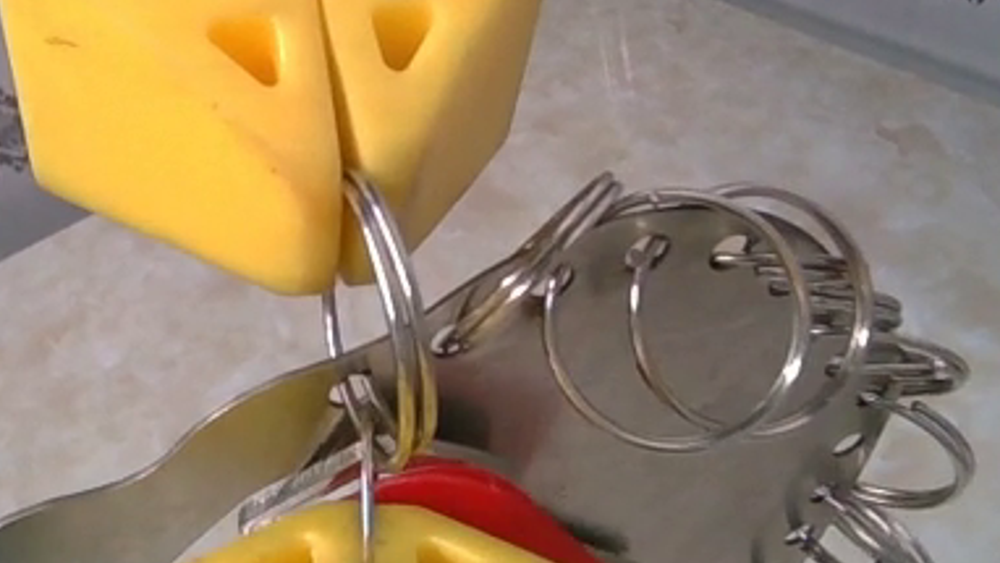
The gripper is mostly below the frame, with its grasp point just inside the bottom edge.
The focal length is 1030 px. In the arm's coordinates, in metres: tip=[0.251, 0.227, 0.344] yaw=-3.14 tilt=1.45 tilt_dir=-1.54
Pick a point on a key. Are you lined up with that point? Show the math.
Key: pixel (456, 496)
Where the gripper would land if lowered straight down: below the picture
Gap right in the picture ≈ 0.008 m
Gap up in the picture ≈ 0.008 m
Picture right, in the arm's axes = (cos(yaw), sin(yaw)) = (cos(-3.14), sin(-3.14)) = (-1.000, -0.002)
Picture up, in the arm's axes = (-sin(yaw), cos(yaw)) = (0.002, -1.000)
Move = gap right × picture right + gap up × picture up = 0.008 × (-1.000, -0.002) + 0.008 × (0.002, -1.000) = (-0.008, -0.008) m
New position = tip + move = (0.251, 0.227) + (-0.008, -0.008) = (0.243, 0.219) m
Length of the move = √((-0.008)² + (-0.008)²) = 0.011 m
Lined up (within 0.02 m)? 0.011 < 0.02, so yes
